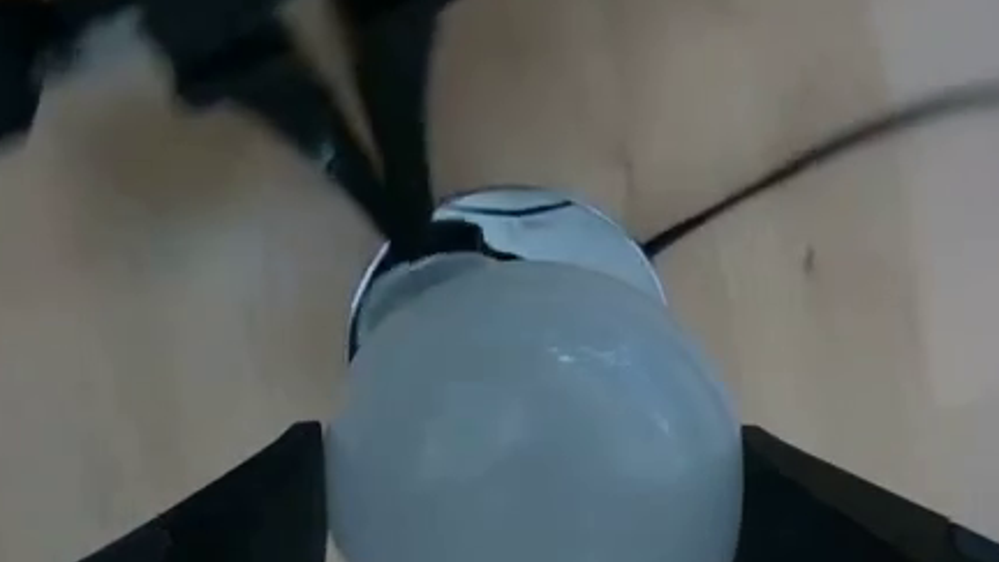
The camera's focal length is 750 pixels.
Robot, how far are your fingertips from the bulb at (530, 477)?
About 12 millimeters.

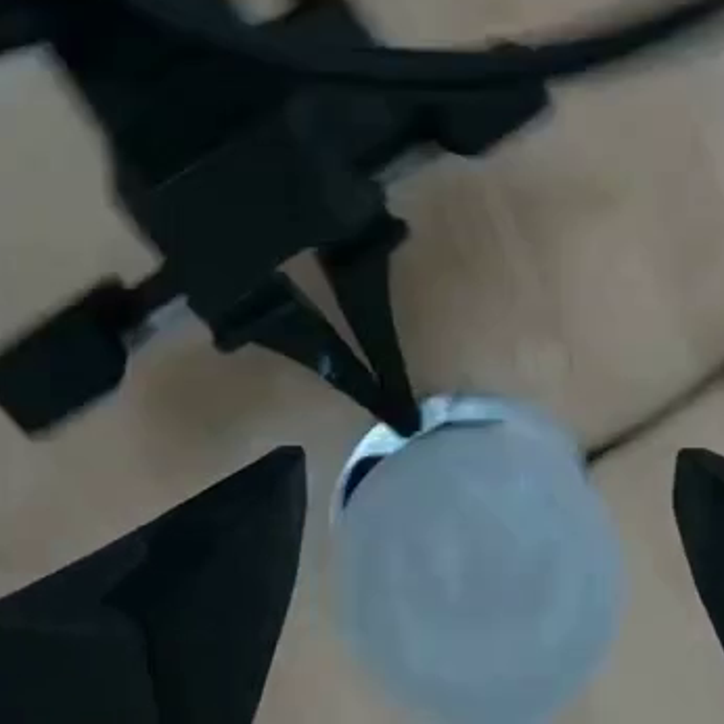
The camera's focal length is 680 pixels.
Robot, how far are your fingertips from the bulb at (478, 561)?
About 24 millimeters.

